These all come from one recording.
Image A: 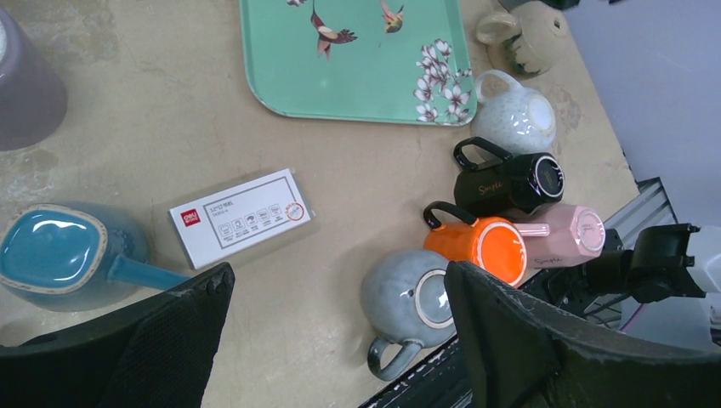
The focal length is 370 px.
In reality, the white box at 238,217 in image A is 5 cm wide.
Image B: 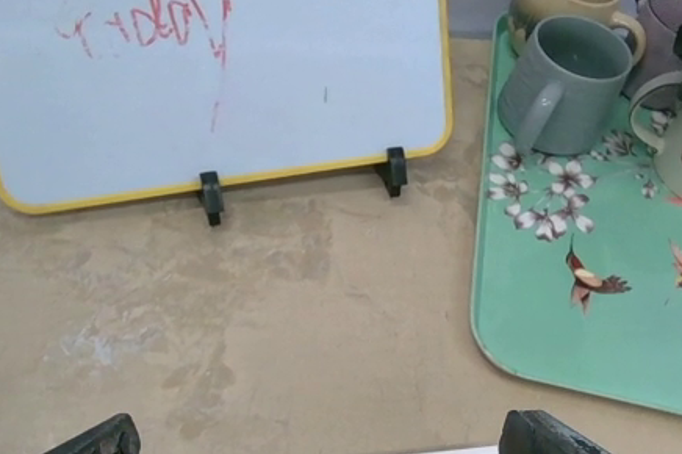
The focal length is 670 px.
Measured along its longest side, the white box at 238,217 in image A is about 11 cm.
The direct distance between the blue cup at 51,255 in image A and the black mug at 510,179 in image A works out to 40 cm.
